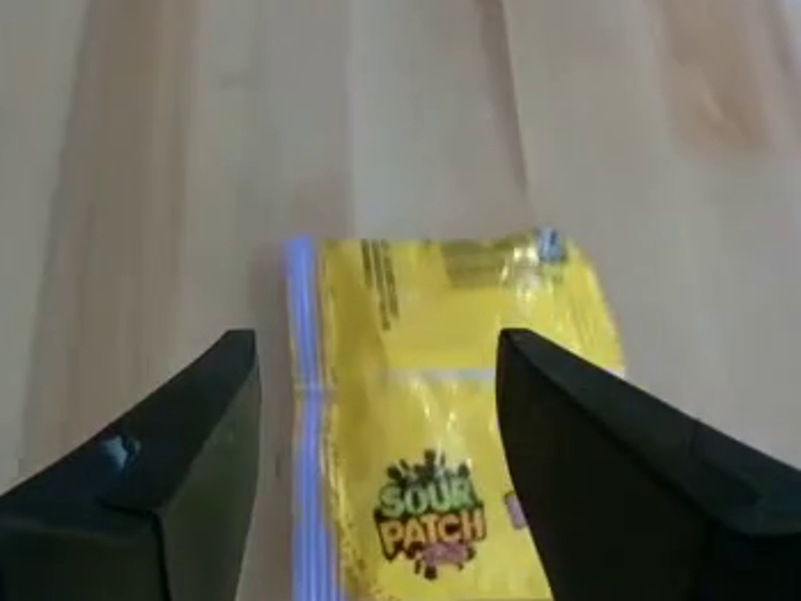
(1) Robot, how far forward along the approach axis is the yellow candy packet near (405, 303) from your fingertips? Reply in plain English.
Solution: 2.1 inches more.
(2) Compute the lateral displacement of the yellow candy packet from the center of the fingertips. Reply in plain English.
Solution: Roughly 0.3 inches to the right for the yellow candy packet.
